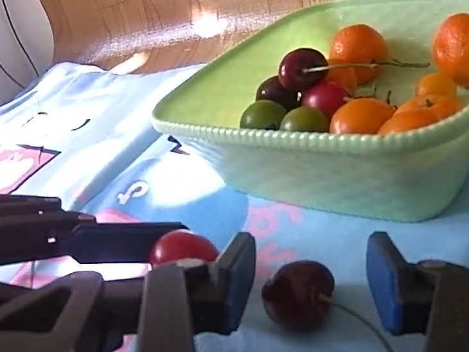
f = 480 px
Judging by eye, the cherry at (292, 296) is 16 centimeters from the camera.
The cherry at (292, 296) measures 2 centimeters across.
